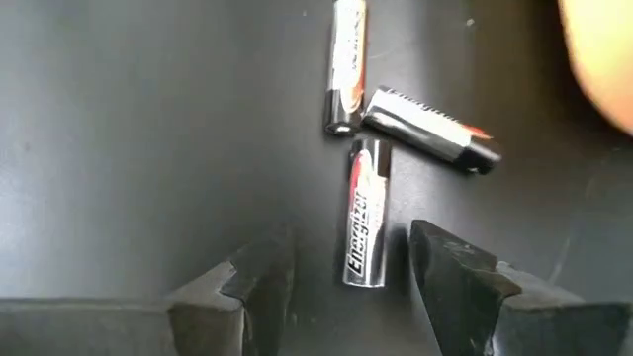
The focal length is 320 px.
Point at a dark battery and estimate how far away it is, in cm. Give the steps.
Position in the image: (399, 115)
Opposite edges: (370, 102), (497, 162)
Size in the image = sqrt((497 - 370)**2 + (162 - 102)**2) = 140 px
True size ~ 4.6 cm
Depth = focal length * true size / size in the image = 320 * 4.6 / 140 = 10.5 cm
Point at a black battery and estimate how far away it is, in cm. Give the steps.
Position in the image: (346, 75)
Opposite edges: (330, 66), (363, 68)
Size in the image = sqrt((363 - 330)**2 + (68 - 66)**2) = 33 px
True size ~ 1.2 cm
Depth = focal length * true size / size in the image = 320 * 1.2 / 33 = 11.6 cm
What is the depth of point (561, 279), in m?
0.116
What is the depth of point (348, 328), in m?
0.114
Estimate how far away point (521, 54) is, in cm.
13.1
